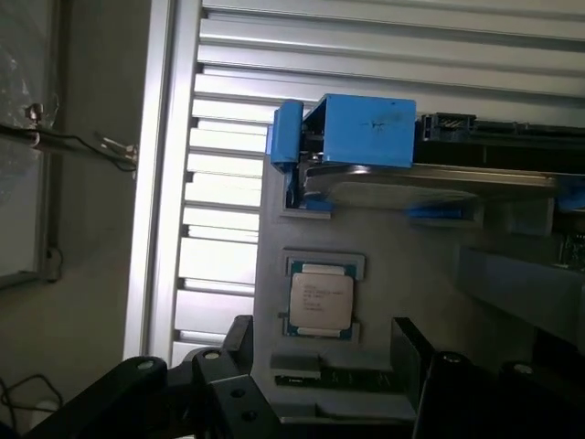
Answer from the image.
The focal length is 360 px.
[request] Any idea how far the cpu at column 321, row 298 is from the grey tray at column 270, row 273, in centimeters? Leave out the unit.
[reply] 4.1
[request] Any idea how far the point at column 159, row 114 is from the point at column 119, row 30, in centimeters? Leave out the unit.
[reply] 102.7
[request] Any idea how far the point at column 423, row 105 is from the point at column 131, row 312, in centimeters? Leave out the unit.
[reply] 26.5
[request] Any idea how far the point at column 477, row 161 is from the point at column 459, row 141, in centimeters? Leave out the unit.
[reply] 0.8
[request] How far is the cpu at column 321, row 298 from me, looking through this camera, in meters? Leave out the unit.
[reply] 0.246
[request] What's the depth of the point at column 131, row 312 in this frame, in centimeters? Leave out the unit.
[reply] 26.7
